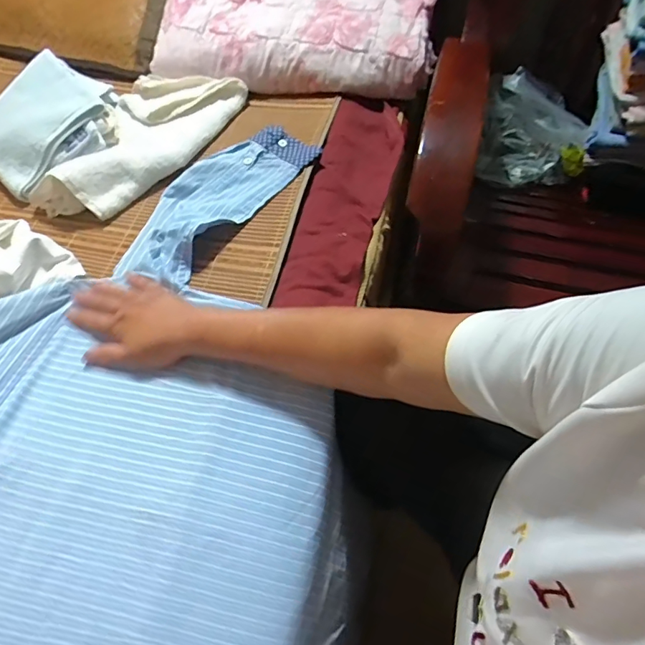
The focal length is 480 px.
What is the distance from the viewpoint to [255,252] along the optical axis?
2.010 feet

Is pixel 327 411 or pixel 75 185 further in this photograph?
pixel 75 185

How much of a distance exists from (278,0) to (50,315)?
63.1cm

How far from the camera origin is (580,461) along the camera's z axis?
278mm

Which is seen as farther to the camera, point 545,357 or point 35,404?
point 35,404

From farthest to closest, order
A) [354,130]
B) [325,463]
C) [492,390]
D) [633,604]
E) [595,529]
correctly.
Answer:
[354,130], [325,463], [492,390], [595,529], [633,604]

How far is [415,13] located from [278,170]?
361 millimetres

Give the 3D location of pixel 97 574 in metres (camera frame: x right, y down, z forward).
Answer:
(-0.196, 0.219, 0.415)

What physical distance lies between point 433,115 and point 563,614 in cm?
54.3

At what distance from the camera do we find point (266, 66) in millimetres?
761

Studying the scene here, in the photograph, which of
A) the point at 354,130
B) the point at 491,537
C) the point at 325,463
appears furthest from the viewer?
the point at 354,130

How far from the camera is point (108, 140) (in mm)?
706

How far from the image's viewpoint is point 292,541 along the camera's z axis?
1.443 ft

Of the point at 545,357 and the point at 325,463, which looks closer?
the point at 545,357

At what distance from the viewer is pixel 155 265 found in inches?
23.72

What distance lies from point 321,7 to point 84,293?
57.7 cm

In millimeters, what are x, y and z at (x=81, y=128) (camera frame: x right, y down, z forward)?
(-346, -278, 685)

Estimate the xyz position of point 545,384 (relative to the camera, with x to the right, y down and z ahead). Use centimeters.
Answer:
(13.9, 3.9, 29.9)

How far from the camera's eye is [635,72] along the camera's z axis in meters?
0.725

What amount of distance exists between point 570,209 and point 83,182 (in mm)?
789

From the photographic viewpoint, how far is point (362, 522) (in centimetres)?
57.5

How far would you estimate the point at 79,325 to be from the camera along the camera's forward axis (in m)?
0.572

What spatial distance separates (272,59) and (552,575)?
2.528 ft
